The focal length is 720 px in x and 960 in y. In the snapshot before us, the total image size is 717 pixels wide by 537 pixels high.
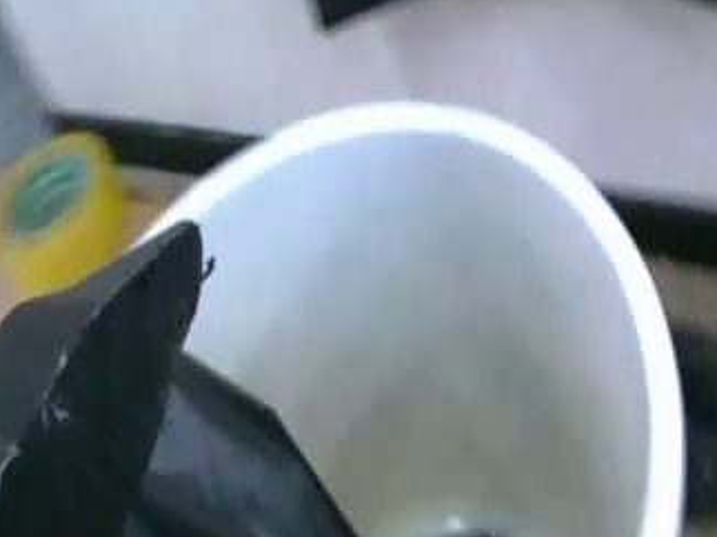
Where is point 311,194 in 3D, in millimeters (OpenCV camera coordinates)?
(-21, -26, 344)

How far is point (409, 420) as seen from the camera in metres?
0.422

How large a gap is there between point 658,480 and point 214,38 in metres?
0.555

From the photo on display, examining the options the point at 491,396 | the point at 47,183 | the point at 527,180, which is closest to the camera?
the point at 527,180

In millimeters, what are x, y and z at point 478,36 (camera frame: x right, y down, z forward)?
(91, -131, 536)

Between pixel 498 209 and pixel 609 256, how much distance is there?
0.066m

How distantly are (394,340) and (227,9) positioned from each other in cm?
34.8

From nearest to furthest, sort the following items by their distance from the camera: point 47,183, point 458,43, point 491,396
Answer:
point 491,396 → point 458,43 → point 47,183

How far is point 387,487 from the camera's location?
1.439ft

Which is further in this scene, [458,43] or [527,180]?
[458,43]

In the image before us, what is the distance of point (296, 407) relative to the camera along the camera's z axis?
1.301 ft

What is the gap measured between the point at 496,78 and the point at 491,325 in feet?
0.748

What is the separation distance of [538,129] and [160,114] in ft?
1.401

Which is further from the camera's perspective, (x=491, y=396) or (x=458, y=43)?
(x=458, y=43)

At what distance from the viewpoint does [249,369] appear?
0.373 metres

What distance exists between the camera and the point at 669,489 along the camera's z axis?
211 millimetres

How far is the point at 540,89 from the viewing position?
0.537 metres

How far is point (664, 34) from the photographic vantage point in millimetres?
459

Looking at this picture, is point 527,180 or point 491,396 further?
point 491,396

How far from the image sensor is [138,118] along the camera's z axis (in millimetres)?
829

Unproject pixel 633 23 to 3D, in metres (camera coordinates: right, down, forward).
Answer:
(0.185, -0.124, 0.466)

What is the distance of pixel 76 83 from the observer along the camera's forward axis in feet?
2.756

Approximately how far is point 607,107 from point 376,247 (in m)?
0.247
